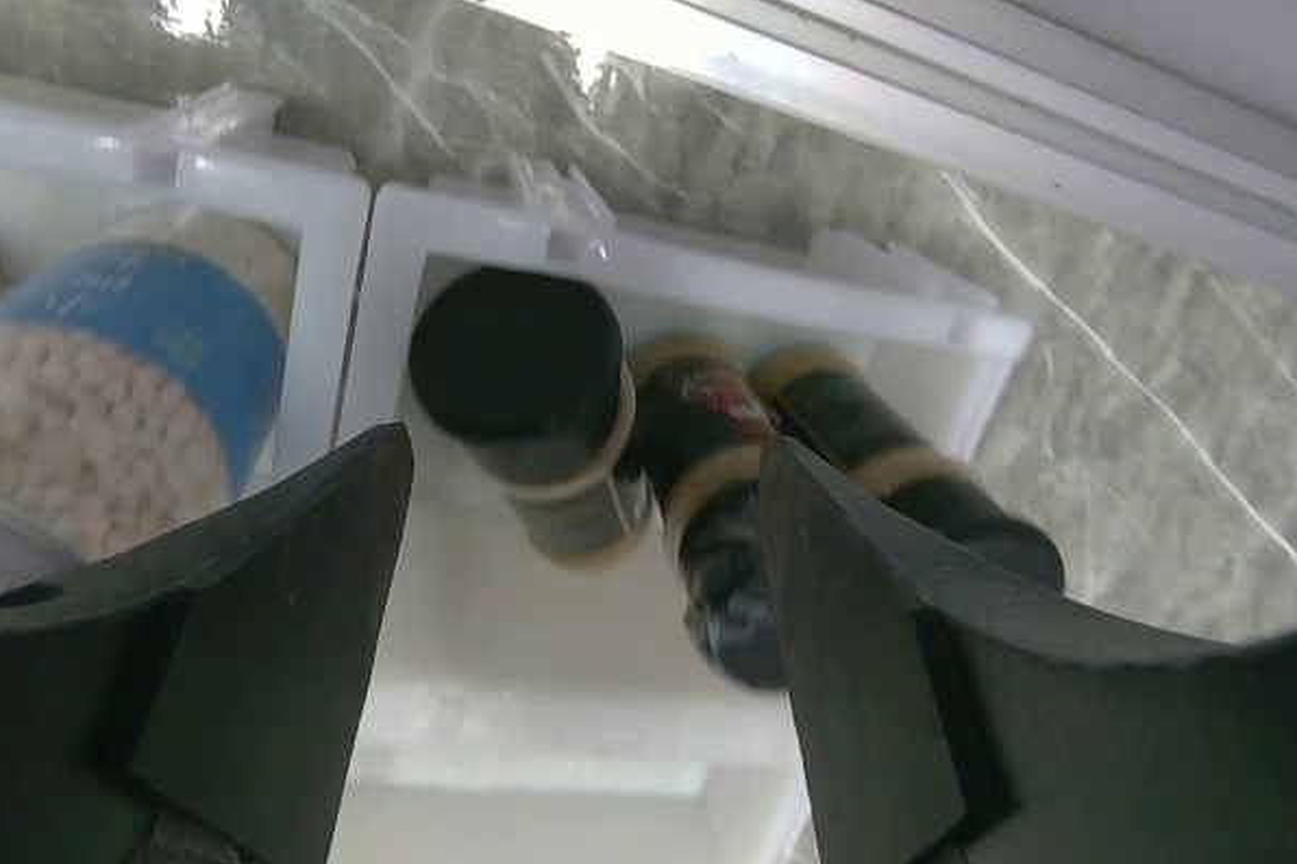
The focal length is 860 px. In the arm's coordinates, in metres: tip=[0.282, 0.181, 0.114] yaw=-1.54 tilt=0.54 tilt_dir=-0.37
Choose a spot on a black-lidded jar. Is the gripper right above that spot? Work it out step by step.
Black-lidded jar: at (516, 360)
Going straight down, the gripper lands at: (563, 398)
Offset right in the image ≈ -0.008 m
Offset up in the image ≈ 0.006 m
Image right, in the arm's axes = (cos(yaw), sin(yaw)) = (cos(-1.54), sin(-1.54)) = (0.031, -1.000)
Image up, in the arm's axes = (-sin(yaw), cos(yaw)) = (1.000, 0.031)
Move = offset right × image right + offset up × image up = -0.008 × (0.031, -1.000) + 0.006 × (1.000, 0.031) = (0.006, 0.008) m
Target = tip + move = (0.282, 0.181) + (0.006, 0.008) = (0.288, 0.189) m
Distance to move = √(0.006² + 0.008²) = 0.010 m
Lined up (within 0.02 m)? 0.010 < 0.02, so yes
